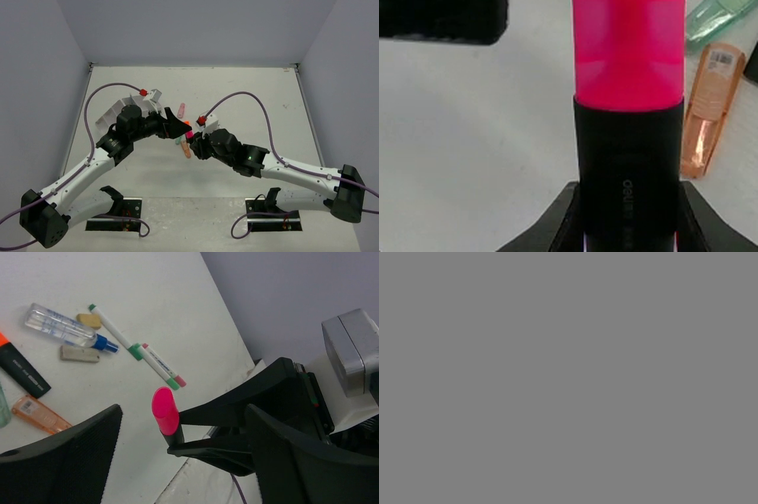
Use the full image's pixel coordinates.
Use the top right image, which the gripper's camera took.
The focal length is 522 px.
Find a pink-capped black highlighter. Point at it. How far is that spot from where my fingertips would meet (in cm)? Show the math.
Where the fingertips would meet: at (631, 185), depth ≈ 14.9 cm
Pink-capped black highlighter: at (627, 128), depth ≈ 12.3 cm
Ahead = object depth - fingertip depth = 12.3 - 14.9 = -2.6 cm
Right of the fingertips ≈ -0.1 cm
Down from the fingertips ≈ -1.7 cm
Straight-line distance = √(ahead² + right² + down²) = √((-2.6)² + (-0.1)² + (-1.7)²) = 3.1 cm
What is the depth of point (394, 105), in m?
0.373
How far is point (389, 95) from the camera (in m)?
0.376
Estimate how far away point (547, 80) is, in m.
0.353
